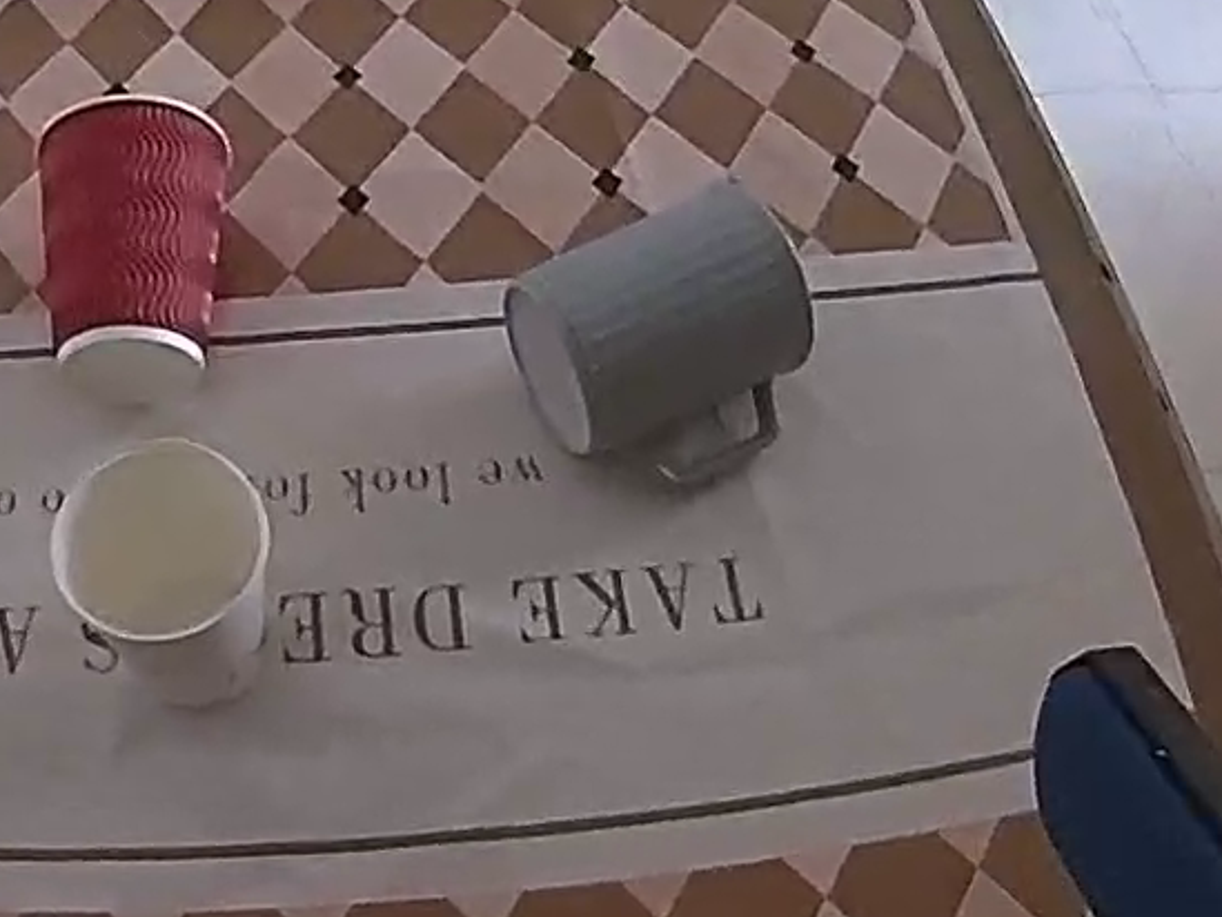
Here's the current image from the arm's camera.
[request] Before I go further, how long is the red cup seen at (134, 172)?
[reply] 132 mm.
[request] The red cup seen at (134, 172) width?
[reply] 76 mm.
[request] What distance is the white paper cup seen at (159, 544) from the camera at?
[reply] 480 mm.
